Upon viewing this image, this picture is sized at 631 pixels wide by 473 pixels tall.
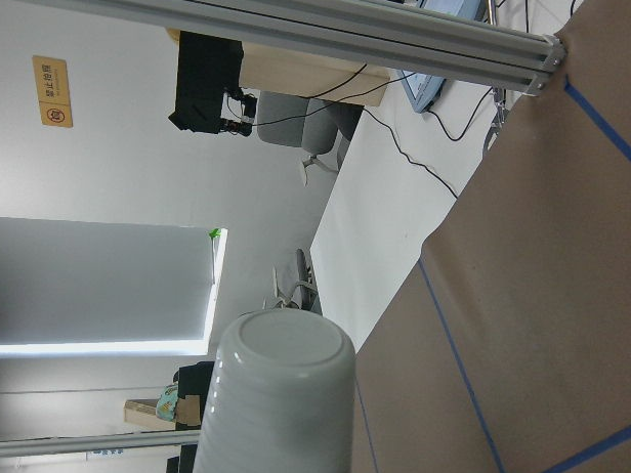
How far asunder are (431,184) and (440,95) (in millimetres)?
192

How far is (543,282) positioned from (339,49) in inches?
14.61

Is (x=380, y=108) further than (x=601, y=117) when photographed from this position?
Yes

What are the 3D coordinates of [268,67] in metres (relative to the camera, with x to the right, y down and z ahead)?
(-0.118, -0.429, 1.200)

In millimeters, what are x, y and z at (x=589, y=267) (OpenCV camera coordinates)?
(304, 35, 521)

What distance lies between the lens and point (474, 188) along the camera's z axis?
0.724 meters

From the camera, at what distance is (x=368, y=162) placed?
1.379 m

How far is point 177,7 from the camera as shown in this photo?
448 mm

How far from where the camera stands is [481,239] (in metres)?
0.703

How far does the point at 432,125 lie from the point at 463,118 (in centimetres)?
11.5

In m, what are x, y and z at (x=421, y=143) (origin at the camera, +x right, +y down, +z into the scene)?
(0.245, -0.215, 1.093)

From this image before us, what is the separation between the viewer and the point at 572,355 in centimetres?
53.9

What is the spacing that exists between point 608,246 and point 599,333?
0.094m

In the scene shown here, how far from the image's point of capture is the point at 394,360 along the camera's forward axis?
95.0 cm

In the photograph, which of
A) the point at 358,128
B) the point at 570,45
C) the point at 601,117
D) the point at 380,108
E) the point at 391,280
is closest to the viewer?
the point at 601,117

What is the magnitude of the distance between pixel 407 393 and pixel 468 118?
544 millimetres

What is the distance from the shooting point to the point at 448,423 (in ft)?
2.502

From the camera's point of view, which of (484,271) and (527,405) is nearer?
(527,405)

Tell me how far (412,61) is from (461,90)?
0.466 m

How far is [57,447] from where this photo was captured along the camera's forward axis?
1.231 metres

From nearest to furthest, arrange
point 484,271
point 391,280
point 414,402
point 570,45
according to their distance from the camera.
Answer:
point 570,45 < point 484,271 < point 414,402 < point 391,280

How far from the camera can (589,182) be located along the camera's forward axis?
52.6 centimetres

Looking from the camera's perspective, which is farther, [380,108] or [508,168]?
[380,108]
